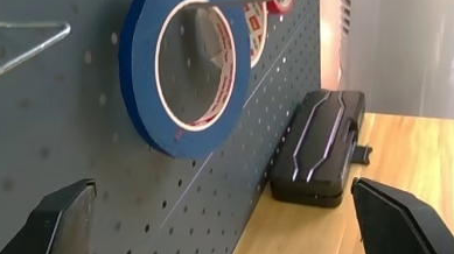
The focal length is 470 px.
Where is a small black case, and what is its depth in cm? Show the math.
Pixel: (320, 147)
Opposite edges: (284, 140), (368, 154)
Size in pixels = sqrt((368 - 284)**2 + (154 - 140)**2) = 85 px
Physical size ~ 11.5 cm
Depth = focal length * physical size / size in pixels = 470 * 11.5 / 85 = 63.6 cm
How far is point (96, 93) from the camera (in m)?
0.255
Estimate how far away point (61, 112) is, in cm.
23.1
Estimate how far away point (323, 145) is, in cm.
59.4
